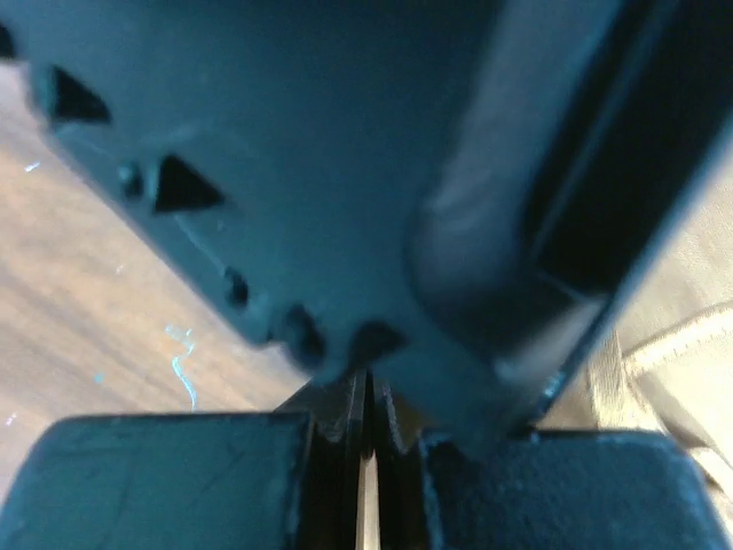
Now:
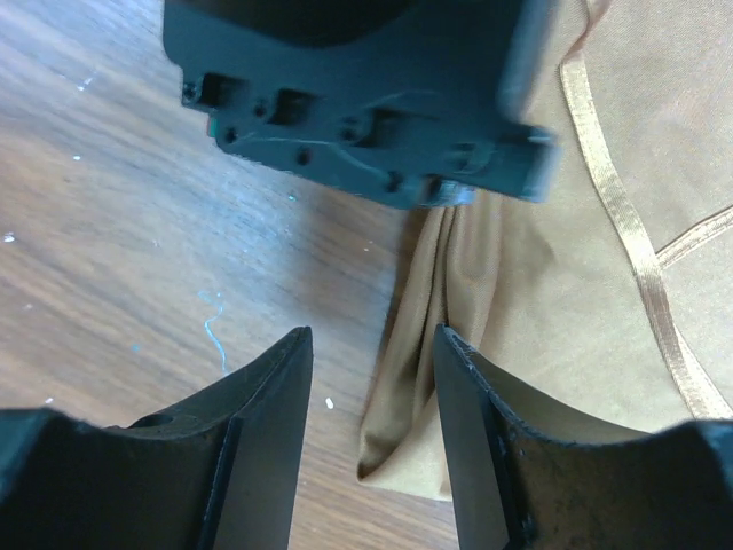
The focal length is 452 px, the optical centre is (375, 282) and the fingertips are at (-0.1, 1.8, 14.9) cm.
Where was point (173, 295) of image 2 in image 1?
[138, 328]
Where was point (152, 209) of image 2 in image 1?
[115, 233]
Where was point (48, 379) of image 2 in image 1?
[5, 399]
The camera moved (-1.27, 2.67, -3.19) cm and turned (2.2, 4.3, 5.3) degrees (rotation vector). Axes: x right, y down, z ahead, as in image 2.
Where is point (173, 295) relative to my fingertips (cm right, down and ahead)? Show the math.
Match in image 1: (138, 328)
Lens distortion: small
Without the rotation = (138, 328) rotated by (-2.2, -4.3, -5.3) degrees = (98, 372)
Disparity in y = 372 - 295 = 77 px
Pixels from centre = 372 - 282 = 90 px
Depth = (focal length * move down - pixels from centre * move ahead) / disparity = (452 * 2.67 - 90 * (-3.19)) / 77 = (1206.84 - (-287.1)) / 77 = 1493.94 / 77 = 19.4 cm
Right of the camera = (x - centre x) * depth / focal length = (173 - 375) * 19.4 / 452 = -8.7 cm
Down from the camera = (y - centre y) * depth / focal length = (295 - 282) * 19.4 / 452 = 0.6 cm
From the fingertips = (right, down, depth) - fingertips = (-8.7, 0.6, 19.4) - (-0.1, 1.8, 14.9) = (-8.6, -1.2, 4.5) cm
Between the fingers? no
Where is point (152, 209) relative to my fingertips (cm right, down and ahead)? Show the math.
Match in image 1: (115, 233)
Lens distortion: small
Without the rotation = (115, 233) rotated by (-2.2, -4.3, -5.3) degrees = (66, 275)
Disparity in x = 66 - 152 = -86 px
Pixels from centre = 66 - 375 = -309 px
Depth = (focal length * move right - pixels from centre * move ahead) / disparity = (452 * (-1.27) - (-309) * (-3.19)) / (-86) = (-574.04 - 985.71) / (-86) = -1559.75 / (-86) = 18.1 cm
Right of the camera = (x - centre x) * depth / focal length = (152 - 375) * 18.1 / 452 = -8.9 cm
Down from the camera = (y - centre y) * depth / focal length = (209 - 282) * 18.1 / 452 = -2.9 cm
From the fingertips = (right, down, depth) - fingertips = (-8.9, -2.9, 18.1) - (-0.1, 1.8, 14.9) = (-8.8, -4.7, 3.2) cm
Between the fingers? no
